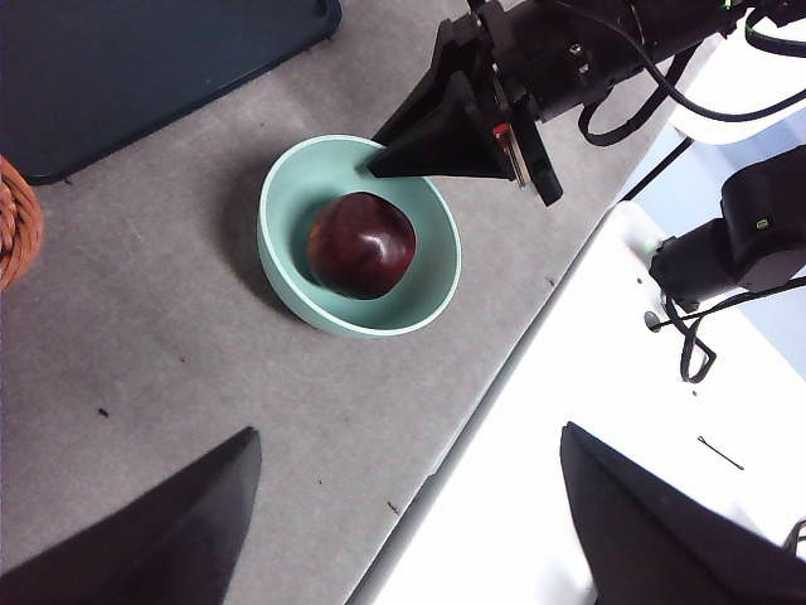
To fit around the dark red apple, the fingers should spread 58 millimeters.
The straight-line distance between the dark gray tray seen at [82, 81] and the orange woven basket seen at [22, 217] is 129 millimeters.
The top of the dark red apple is 59 millimeters above the table.
